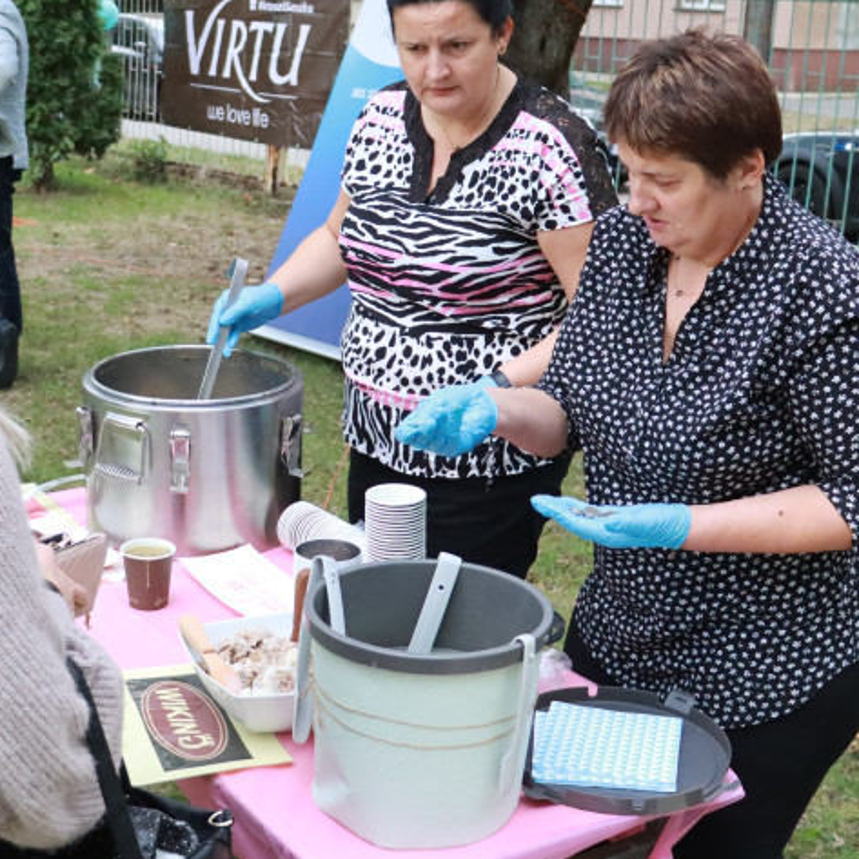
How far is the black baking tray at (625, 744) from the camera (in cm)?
177.4
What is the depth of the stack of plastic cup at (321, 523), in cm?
243.0
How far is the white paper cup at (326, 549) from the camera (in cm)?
220.3
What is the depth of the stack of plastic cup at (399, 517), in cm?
209.6
